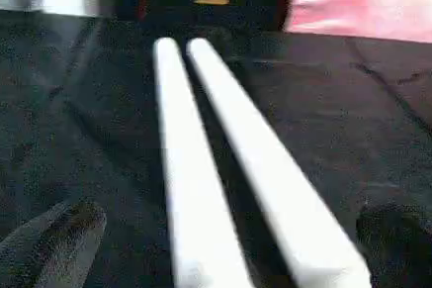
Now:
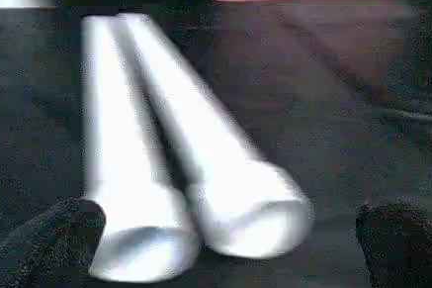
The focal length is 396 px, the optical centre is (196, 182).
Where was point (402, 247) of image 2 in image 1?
on the gripper
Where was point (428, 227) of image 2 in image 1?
on the gripper
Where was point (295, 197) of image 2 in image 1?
out of view
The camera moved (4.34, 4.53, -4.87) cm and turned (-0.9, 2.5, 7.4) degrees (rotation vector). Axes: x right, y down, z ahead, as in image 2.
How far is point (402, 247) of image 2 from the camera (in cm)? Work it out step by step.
Same point in image 1: it moves with the camera, so can't triangulate
Estimated depth ≈ 8.0 cm
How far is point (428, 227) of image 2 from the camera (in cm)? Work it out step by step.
Same point in image 1: it moves with the camera, so can't triangulate
Estimated depth ≈ 7.8 cm
